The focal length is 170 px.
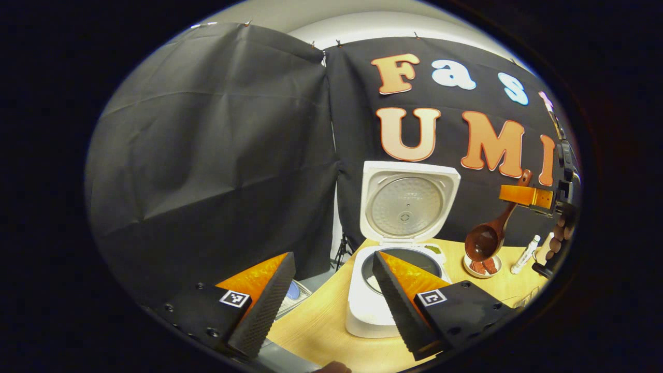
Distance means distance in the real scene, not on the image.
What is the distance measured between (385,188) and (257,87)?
0.668 m

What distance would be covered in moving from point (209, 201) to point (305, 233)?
1.910 ft

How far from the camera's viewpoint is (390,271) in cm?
10.5

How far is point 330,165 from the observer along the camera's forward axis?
3.326 feet

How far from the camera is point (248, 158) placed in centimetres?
54.3

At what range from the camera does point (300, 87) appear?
0.728 meters

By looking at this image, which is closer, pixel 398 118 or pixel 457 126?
pixel 457 126

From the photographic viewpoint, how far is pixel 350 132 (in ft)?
3.142

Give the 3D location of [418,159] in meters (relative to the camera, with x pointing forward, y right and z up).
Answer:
(0.729, 0.434, 0.163)

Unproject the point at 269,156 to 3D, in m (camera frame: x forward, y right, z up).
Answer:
(0.630, -0.251, 0.148)

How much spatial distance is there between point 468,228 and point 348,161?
2.684 ft

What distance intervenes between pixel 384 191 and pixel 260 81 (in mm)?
705

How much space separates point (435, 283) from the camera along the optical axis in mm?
77

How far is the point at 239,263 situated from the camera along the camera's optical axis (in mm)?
548

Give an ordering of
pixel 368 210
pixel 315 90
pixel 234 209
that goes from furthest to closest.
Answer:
pixel 315 90 → pixel 234 209 → pixel 368 210

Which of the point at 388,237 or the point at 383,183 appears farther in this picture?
the point at 388,237

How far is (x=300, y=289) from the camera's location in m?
1.139

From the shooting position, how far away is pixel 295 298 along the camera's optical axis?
40.84 inches

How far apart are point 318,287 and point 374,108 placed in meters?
1.633

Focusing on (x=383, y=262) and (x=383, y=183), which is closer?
(x=383, y=262)

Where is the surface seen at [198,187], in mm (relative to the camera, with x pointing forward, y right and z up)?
(391, -407, 1)

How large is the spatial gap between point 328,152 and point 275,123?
43.0cm

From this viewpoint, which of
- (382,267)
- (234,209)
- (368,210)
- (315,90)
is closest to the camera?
(382,267)
